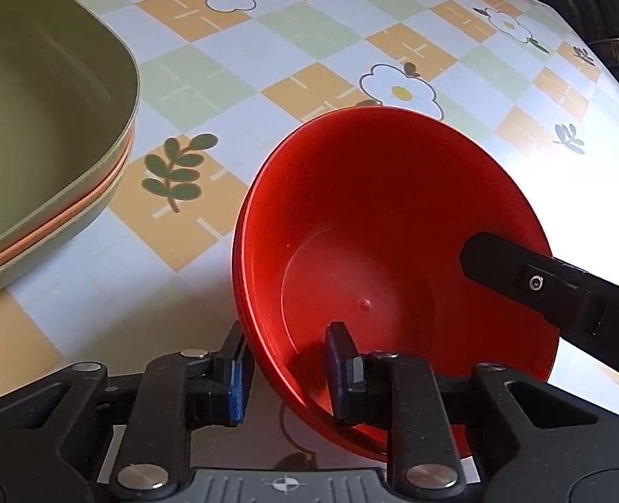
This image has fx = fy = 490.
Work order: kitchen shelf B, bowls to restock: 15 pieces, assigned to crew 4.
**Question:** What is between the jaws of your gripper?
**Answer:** The rim of the red bowl is between your gripper's jaws.

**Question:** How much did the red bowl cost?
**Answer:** I can't tell the bowl's price from a photo.

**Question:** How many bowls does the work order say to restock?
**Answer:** 15 pieces

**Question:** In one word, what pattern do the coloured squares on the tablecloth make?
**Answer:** Checkered

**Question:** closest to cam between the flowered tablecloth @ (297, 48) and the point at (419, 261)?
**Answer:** Should be the point at (419, 261).

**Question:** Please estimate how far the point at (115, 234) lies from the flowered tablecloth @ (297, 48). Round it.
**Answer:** It comes to 7 in.

